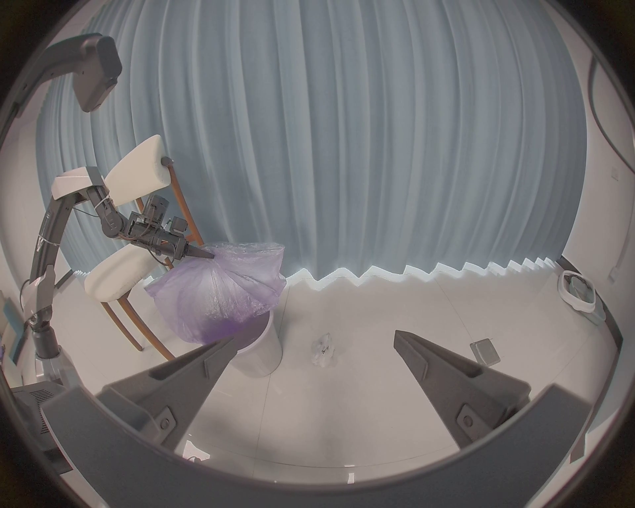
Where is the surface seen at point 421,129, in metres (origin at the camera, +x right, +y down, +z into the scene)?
(0.408, -0.487, 0.505)

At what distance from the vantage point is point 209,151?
0.567 meters

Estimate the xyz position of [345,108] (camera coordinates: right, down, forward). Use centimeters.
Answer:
(10.3, -52.0, 49.1)

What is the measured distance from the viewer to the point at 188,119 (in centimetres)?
50.7

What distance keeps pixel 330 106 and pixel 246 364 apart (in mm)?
901

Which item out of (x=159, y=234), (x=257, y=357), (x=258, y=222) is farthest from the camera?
(x=258, y=222)

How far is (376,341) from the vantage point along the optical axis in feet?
1.937

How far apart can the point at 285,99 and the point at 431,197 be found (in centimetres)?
73.2

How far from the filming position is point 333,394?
0.441m

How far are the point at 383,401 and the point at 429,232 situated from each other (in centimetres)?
76.2

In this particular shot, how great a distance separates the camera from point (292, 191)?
67.4 cm

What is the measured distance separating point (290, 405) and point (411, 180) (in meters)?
0.939

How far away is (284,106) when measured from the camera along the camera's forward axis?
0.507 m

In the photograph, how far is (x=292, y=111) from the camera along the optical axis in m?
0.506

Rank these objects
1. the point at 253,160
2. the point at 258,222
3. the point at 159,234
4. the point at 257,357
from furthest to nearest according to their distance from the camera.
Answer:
the point at 258,222
the point at 253,160
the point at 257,357
the point at 159,234

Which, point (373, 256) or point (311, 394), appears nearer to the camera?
point (311, 394)

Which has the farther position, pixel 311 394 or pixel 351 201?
pixel 351 201

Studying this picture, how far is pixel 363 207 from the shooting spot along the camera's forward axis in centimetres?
71.6

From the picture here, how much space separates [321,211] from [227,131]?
0.539 m

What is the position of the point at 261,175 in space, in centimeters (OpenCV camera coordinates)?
(-23.1, -32.8, 64.8)

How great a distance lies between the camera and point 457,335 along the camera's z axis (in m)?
0.559

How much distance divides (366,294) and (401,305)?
0.556 feet
